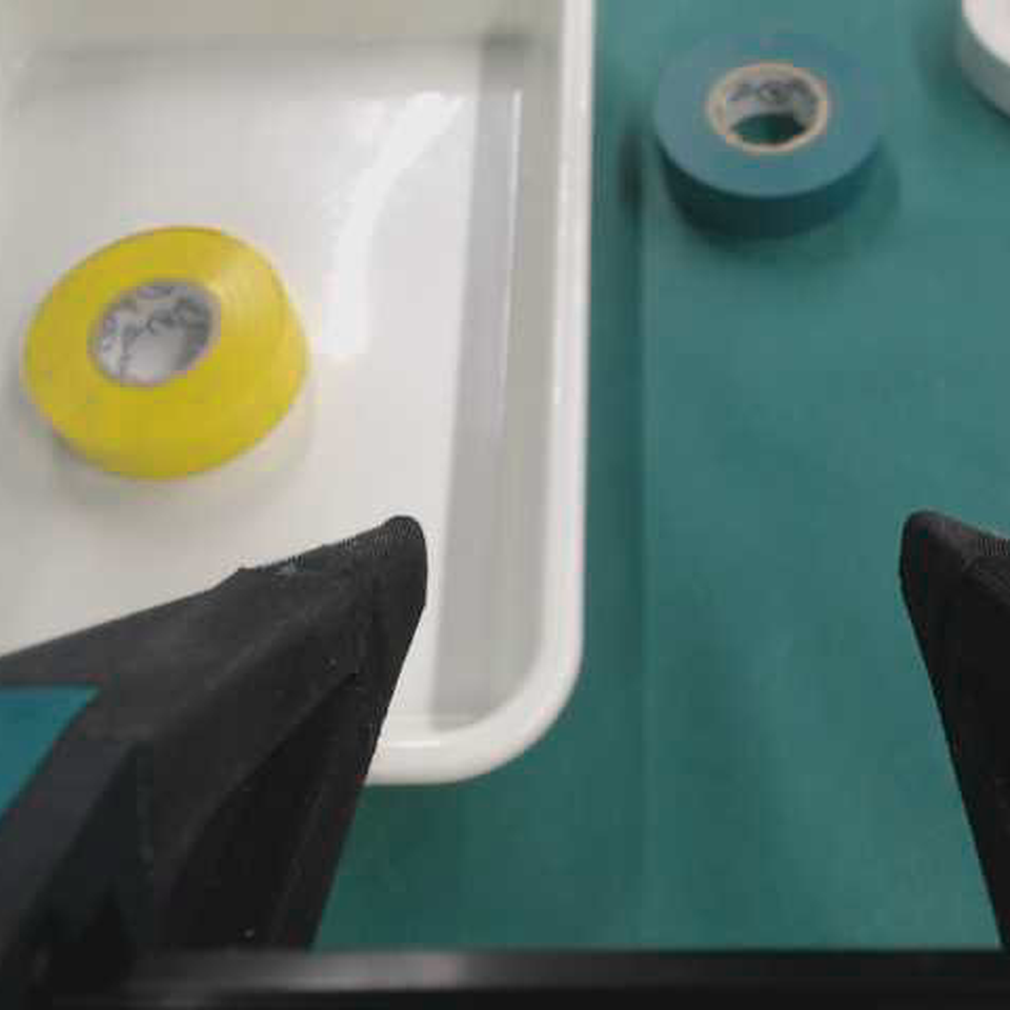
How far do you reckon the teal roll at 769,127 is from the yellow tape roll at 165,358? About 7.8 inches.
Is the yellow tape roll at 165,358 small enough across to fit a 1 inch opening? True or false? False.
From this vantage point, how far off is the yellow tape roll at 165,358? About 15.3 inches.
